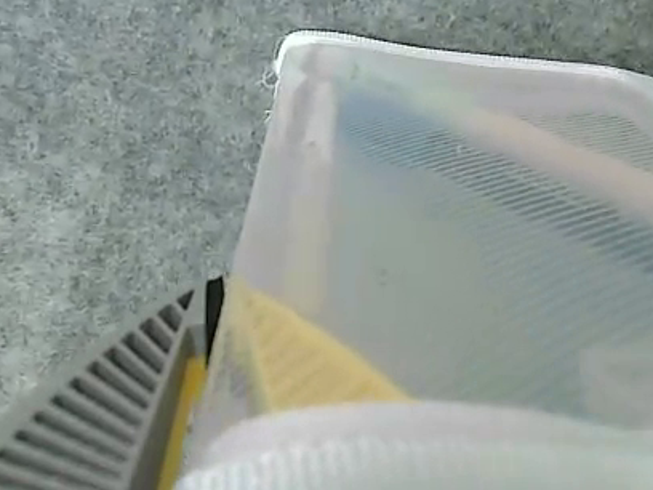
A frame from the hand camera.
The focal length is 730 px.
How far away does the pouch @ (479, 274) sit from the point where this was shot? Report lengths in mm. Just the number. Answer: 184
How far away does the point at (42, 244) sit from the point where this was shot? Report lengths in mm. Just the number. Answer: 252
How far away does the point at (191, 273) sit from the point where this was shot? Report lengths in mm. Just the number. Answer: 263
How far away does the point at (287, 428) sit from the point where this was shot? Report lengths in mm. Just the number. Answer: 72
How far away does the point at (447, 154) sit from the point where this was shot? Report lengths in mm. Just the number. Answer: 196
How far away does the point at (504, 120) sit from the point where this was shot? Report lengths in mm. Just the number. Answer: 201
